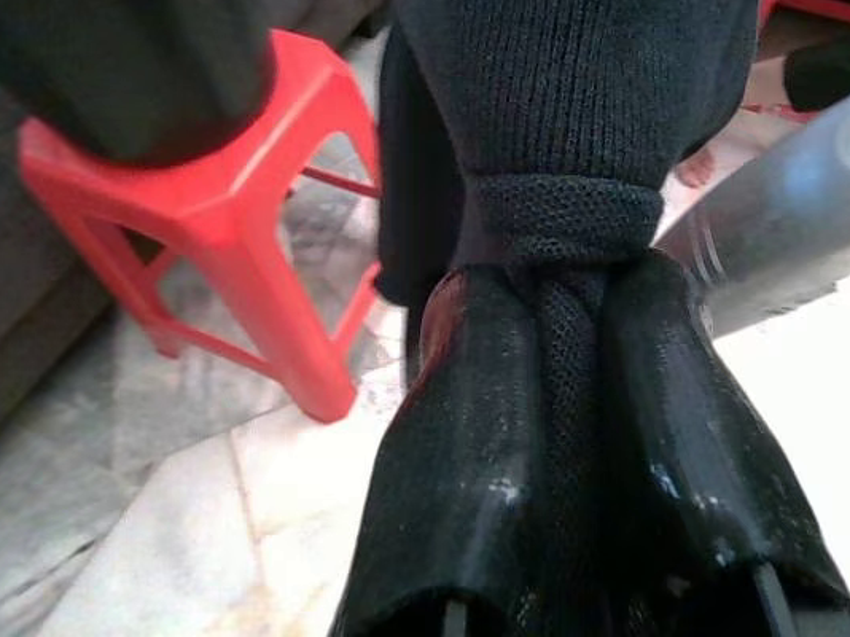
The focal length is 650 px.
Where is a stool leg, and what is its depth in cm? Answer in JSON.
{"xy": [249, 271], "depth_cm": 65.3}
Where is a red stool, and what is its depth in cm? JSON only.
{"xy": [209, 207], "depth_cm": 59.9}
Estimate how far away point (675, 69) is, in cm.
8.4
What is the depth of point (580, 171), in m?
0.08
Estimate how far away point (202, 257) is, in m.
0.63
